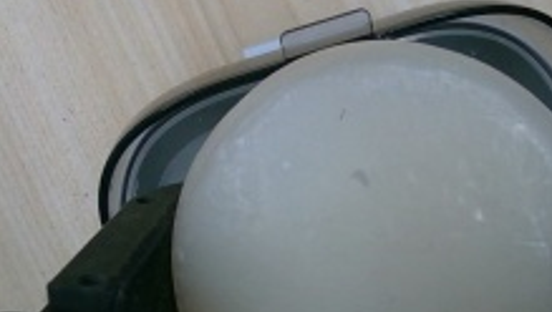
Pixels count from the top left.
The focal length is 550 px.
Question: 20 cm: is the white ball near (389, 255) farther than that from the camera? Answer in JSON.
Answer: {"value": false}

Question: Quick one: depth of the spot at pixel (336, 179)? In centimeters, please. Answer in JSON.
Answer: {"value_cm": 7.2}

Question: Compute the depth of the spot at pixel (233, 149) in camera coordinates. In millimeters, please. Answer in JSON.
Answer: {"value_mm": 77}

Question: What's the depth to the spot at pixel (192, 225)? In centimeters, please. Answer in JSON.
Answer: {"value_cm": 8.0}

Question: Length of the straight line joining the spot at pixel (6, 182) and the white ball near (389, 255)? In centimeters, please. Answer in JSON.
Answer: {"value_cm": 15.3}

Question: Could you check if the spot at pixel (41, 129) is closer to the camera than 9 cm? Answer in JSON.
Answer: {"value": false}

